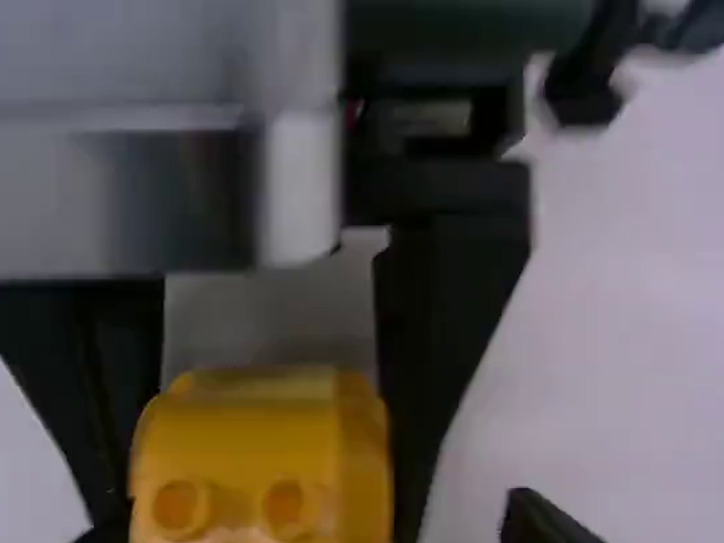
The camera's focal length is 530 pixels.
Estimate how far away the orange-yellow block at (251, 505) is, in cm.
9.5
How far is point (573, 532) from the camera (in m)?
0.07
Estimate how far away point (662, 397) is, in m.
0.16
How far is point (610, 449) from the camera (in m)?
0.15
